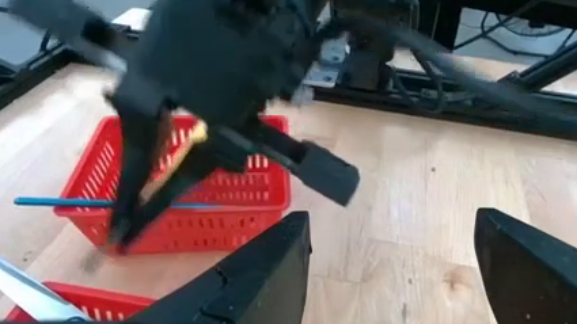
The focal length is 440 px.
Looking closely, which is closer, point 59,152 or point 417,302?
point 417,302

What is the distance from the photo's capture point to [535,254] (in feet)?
0.239

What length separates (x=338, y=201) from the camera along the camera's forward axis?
0.226m

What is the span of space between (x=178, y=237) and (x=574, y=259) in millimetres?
302

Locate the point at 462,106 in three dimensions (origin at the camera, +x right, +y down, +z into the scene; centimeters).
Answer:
(19.5, -6.2, 47.1)

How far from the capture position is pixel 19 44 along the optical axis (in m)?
2.459

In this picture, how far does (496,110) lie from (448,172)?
0.377 feet

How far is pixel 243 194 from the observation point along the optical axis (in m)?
0.377

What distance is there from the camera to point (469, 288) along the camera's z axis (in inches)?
12.46

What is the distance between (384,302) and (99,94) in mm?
389

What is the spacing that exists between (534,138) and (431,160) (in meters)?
0.133

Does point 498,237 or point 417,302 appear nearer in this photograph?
point 498,237

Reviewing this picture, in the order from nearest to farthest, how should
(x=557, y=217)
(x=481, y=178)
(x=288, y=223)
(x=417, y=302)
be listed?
(x=288, y=223) → (x=417, y=302) → (x=557, y=217) → (x=481, y=178)

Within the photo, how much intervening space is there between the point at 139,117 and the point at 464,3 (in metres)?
0.683

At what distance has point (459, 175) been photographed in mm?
411

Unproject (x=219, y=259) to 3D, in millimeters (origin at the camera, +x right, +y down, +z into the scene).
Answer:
(-51, 74, 345)

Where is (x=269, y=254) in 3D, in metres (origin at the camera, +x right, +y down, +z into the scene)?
(-0.003, 0.017, 0.081)

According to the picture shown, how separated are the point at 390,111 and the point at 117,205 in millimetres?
337

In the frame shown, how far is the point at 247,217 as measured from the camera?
0.321 m

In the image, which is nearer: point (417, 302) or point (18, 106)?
point (417, 302)

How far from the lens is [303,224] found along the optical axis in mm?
98

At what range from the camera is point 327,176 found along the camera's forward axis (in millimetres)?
223

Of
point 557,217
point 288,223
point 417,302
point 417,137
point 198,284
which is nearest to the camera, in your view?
point 198,284
